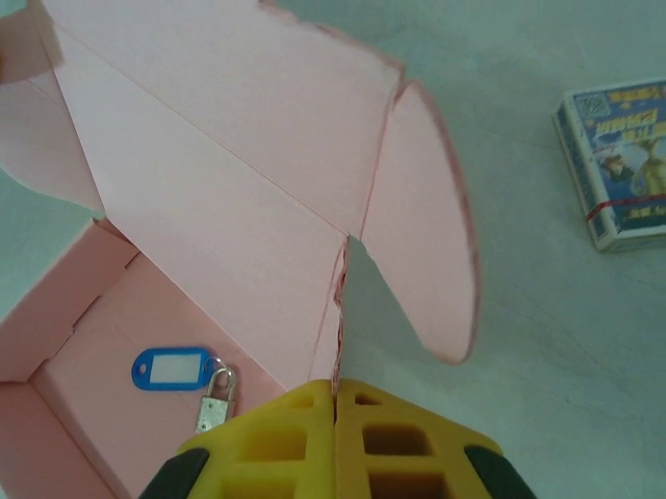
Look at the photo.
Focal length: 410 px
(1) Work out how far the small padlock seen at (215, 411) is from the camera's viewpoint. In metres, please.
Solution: ~0.213 metres
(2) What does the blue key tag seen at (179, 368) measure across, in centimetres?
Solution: ~2.3 centimetres
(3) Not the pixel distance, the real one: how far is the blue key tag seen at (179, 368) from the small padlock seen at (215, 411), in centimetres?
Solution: ~3.1 centimetres
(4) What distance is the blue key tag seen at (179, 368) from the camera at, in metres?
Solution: ~0.222 metres
